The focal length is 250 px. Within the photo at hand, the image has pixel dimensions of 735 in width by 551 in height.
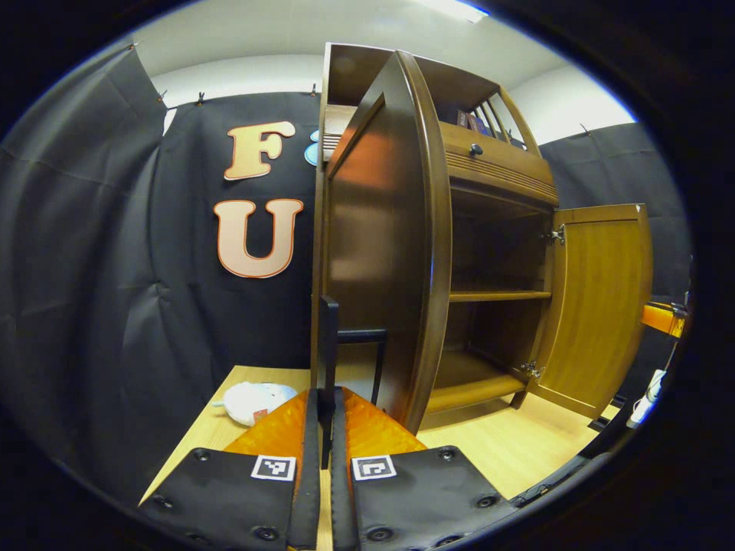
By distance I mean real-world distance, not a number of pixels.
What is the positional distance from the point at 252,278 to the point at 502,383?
0.893 m

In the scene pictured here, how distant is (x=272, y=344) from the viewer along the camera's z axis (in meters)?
0.852

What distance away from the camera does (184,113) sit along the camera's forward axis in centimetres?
68.4

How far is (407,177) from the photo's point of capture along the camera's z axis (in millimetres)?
159

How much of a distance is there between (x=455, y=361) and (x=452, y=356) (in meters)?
0.043

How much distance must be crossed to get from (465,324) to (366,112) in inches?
32.04

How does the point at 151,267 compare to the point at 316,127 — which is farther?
the point at 316,127

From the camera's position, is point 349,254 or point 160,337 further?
point 160,337

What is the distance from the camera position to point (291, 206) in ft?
2.591

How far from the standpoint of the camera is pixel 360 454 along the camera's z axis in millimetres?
71

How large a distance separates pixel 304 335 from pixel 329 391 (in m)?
0.805

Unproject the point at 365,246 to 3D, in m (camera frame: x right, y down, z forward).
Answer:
(-0.001, -0.033, 0.239)

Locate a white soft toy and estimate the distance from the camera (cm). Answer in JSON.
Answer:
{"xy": [256, 402], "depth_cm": 43.1}

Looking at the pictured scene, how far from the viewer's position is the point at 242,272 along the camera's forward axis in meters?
0.790

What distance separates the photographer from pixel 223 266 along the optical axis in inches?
30.70

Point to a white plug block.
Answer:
(645,409)

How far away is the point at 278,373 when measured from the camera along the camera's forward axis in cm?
76.7

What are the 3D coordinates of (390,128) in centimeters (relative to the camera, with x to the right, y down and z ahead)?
(2.6, -13.9, 17.2)

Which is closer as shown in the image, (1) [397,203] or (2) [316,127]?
(1) [397,203]
